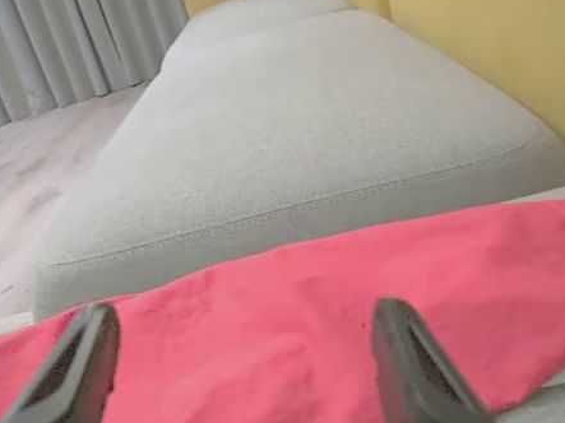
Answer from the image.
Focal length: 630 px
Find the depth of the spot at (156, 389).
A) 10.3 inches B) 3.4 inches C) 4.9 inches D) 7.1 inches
A

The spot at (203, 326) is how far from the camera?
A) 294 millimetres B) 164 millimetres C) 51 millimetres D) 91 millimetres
A

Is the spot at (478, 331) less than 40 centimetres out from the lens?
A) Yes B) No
A

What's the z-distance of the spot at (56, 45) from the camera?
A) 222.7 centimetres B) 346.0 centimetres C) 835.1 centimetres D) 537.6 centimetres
B

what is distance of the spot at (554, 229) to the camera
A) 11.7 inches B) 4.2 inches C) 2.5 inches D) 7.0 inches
A

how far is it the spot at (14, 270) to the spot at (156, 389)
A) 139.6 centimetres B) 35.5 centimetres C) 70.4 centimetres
A

